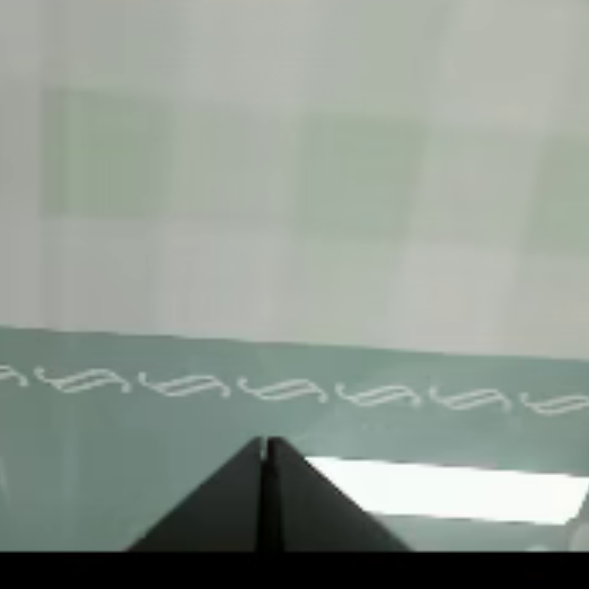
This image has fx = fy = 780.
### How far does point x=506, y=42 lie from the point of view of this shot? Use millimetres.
About 253 millimetres.

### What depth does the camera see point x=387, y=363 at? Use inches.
Somewhere near 11.7 inches.

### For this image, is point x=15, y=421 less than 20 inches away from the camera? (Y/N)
Y

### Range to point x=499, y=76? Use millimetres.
Point x=499, y=76 sits about 257 millimetres away.

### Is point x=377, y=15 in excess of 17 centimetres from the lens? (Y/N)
Y

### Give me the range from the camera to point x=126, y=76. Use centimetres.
It's roughly 24.0 centimetres from the lens.

